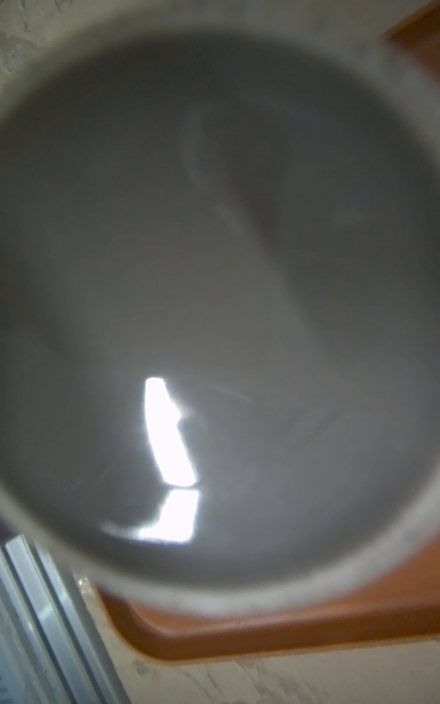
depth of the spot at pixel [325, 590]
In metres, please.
0.146
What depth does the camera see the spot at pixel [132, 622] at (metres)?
0.175
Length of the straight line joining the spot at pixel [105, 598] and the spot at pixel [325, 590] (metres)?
0.140
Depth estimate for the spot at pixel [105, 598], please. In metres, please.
0.173
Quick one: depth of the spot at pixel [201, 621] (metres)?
0.166
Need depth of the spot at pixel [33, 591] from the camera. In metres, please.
0.207
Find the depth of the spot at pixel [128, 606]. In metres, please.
0.178
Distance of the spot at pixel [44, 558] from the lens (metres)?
0.202
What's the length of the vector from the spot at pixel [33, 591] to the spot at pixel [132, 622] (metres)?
0.095
